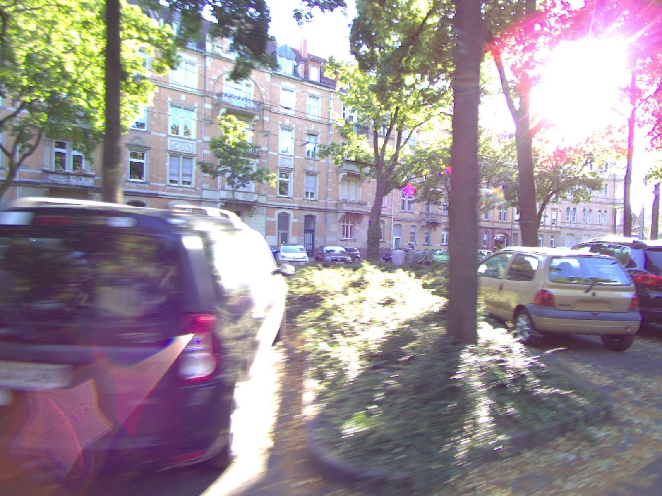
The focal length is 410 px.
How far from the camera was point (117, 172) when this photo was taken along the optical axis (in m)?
6.87

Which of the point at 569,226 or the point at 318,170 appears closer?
the point at 318,170

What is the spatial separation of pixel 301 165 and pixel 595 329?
1381 inches

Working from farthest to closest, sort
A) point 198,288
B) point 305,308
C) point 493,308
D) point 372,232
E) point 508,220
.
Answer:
point 508,220 → point 372,232 → point 493,308 → point 305,308 → point 198,288

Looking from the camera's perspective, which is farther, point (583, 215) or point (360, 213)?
point (583, 215)

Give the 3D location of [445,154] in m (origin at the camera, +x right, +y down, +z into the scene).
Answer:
(1.06, -0.83, 3.81)

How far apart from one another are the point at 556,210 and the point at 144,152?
59690 mm

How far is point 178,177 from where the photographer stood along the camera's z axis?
32.6 metres

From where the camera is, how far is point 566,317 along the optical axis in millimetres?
5865

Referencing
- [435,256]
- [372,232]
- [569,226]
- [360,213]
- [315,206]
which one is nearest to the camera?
[372,232]

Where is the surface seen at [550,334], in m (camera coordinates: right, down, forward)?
(3.60, 1.37, 6.78)

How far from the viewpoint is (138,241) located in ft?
6.77

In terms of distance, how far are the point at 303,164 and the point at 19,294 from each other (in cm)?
3791

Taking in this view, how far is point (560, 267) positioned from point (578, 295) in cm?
118

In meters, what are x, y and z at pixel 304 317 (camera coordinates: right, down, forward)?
(-0.40, 1.01, 6.13)

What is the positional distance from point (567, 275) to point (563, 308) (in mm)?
541

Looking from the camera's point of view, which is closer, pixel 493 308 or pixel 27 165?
pixel 493 308

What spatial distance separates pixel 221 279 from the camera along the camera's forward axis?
2.50 metres

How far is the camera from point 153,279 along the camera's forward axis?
224 cm

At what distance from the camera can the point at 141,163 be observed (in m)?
31.1

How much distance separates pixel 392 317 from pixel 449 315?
1.35m

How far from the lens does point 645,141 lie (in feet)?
48.7

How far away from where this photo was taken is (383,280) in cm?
772
